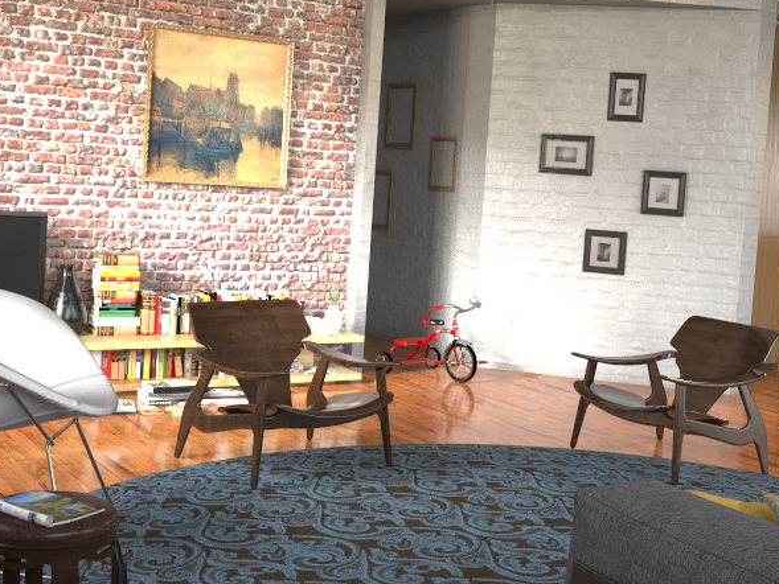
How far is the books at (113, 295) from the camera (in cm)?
771.9
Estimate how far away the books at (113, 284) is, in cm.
771.6
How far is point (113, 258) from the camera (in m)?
7.684
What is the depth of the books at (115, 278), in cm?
771.0
